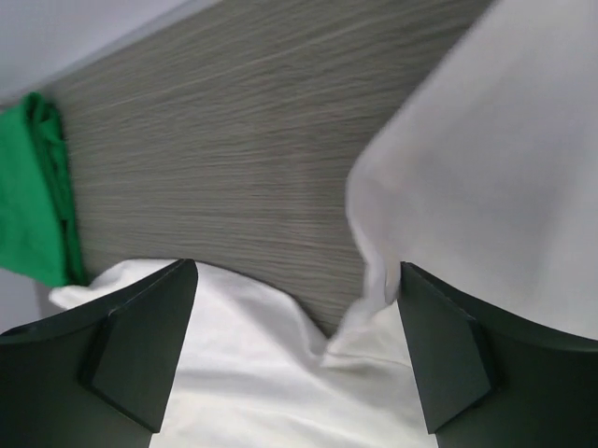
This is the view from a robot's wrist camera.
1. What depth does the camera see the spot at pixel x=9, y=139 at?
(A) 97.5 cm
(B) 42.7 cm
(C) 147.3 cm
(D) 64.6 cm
(B)
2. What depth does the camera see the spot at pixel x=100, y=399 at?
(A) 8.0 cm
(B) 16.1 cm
(A)
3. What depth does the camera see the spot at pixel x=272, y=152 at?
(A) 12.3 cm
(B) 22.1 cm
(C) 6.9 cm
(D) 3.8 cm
(B)
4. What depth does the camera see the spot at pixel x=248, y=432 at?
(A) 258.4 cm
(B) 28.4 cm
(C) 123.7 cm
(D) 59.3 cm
(B)
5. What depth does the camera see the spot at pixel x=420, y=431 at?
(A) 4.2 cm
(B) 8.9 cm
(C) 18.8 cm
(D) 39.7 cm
(C)
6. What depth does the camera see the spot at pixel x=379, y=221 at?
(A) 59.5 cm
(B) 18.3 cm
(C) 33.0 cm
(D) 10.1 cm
(B)
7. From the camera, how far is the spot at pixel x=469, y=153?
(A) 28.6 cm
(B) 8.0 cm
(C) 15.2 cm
(C)
